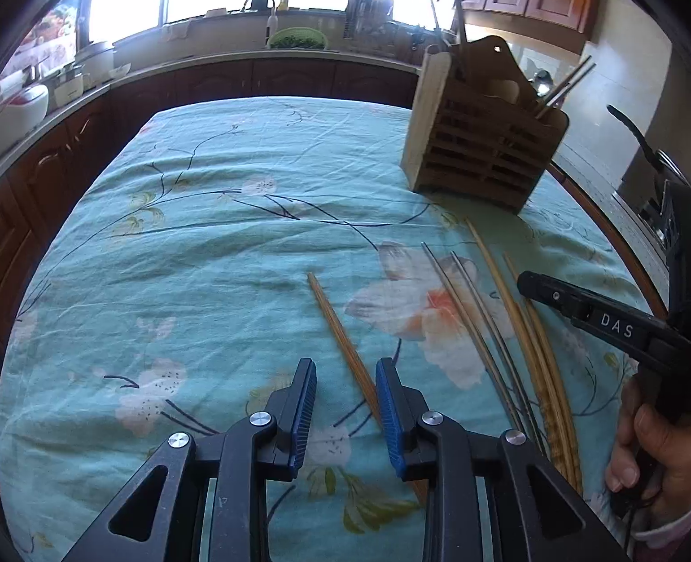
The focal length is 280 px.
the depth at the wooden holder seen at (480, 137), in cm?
roughly 22.0 centimeters

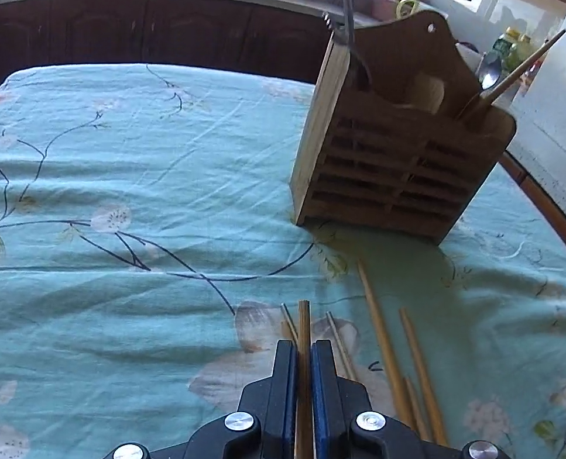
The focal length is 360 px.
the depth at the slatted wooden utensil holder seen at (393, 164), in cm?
roughly 26.9 centimeters

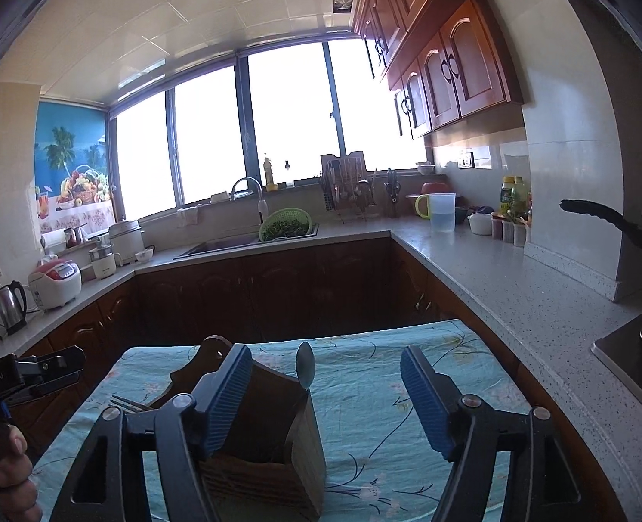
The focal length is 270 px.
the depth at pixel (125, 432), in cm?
roughly 4.9 centimeters

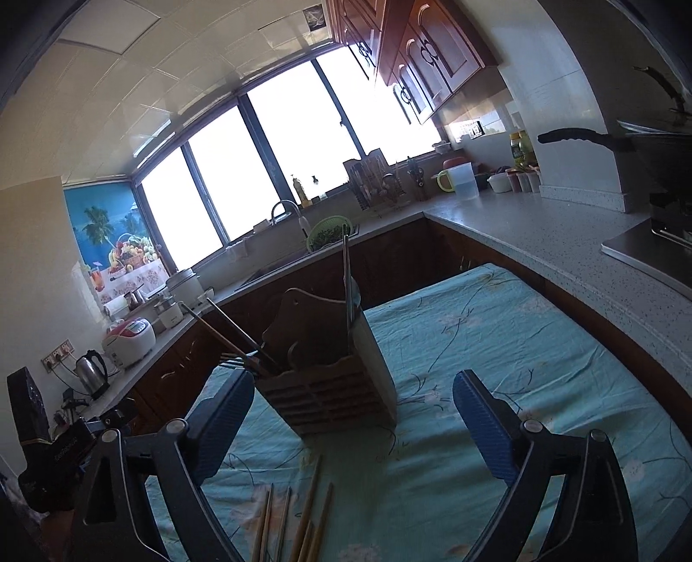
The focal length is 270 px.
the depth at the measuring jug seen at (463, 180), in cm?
roughly 96.3 centimeters

